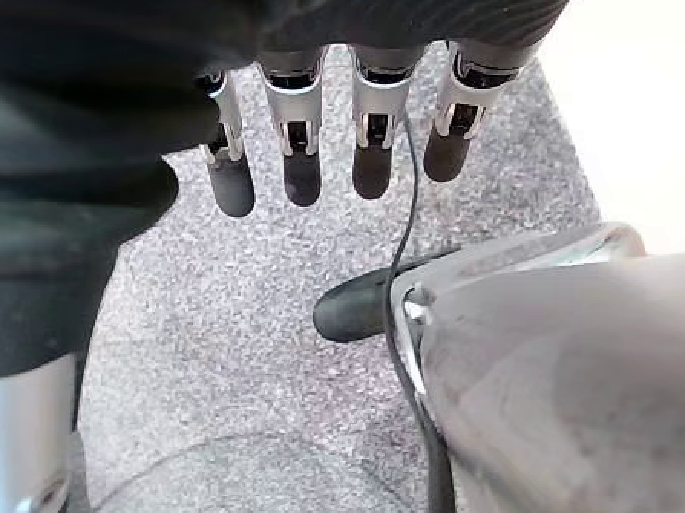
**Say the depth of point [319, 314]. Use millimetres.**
About 564 millimeters

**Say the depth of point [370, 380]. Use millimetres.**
About 572 millimeters

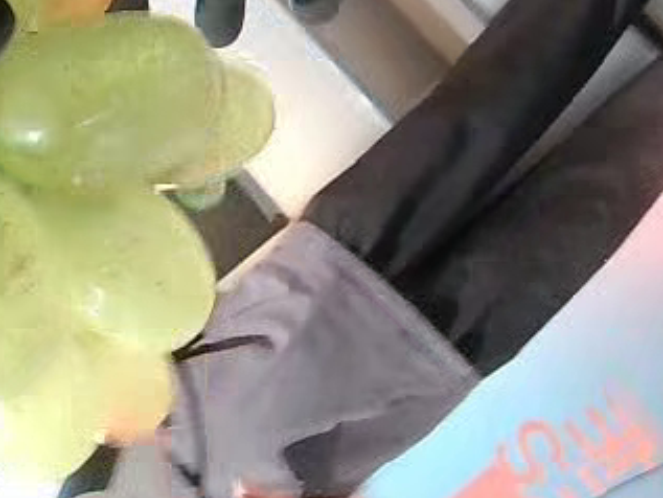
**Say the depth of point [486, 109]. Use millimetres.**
About 1117 millimeters

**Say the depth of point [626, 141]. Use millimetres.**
About 1111 millimeters

